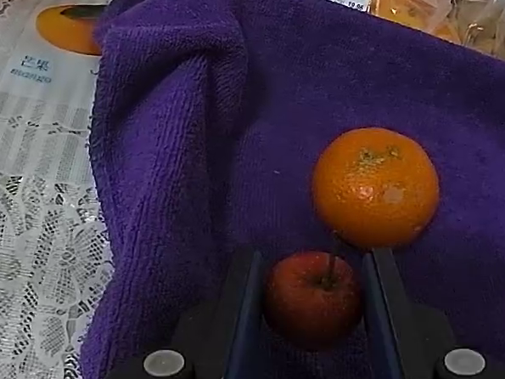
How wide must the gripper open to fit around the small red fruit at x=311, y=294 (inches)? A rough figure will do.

Probably around 1in.

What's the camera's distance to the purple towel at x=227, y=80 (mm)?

I'd estimate 174mm.

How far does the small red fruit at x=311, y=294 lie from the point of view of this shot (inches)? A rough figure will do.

4in, roughly.

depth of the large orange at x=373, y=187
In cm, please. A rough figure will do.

Roughly 16cm.

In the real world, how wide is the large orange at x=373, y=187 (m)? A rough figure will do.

0.04m or so.

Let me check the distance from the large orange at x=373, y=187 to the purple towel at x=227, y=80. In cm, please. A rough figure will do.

My estimate is 6cm.

